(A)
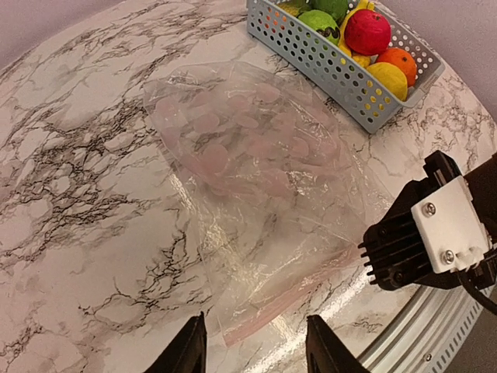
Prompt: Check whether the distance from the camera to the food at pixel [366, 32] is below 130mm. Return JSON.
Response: {"answer": false}

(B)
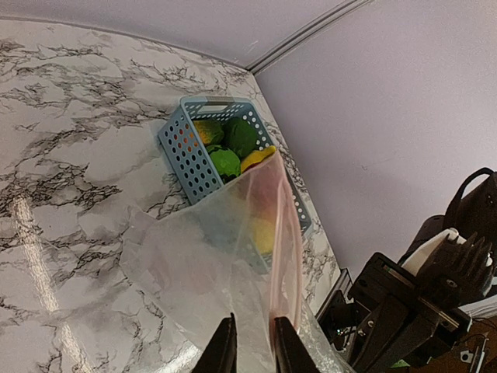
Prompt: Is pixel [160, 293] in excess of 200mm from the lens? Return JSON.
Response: {"answer": true}

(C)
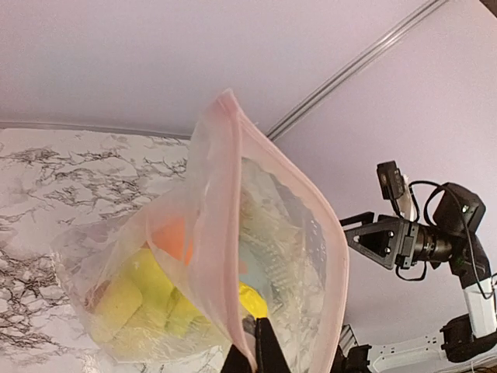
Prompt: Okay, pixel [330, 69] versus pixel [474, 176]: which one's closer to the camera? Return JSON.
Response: {"answer": "pixel [474, 176]"}

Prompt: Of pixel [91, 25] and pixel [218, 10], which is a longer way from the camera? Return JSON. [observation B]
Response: {"answer": "pixel [218, 10]"}

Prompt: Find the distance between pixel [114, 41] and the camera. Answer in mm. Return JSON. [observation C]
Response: {"answer_mm": 372}

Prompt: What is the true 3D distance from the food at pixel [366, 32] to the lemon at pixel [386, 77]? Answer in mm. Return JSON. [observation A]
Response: {"answer_mm": 83}

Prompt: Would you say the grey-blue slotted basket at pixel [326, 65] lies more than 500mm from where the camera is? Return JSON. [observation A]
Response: {"answer": false}

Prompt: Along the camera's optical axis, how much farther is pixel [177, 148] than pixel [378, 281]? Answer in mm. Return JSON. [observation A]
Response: {"answer_mm": 184}

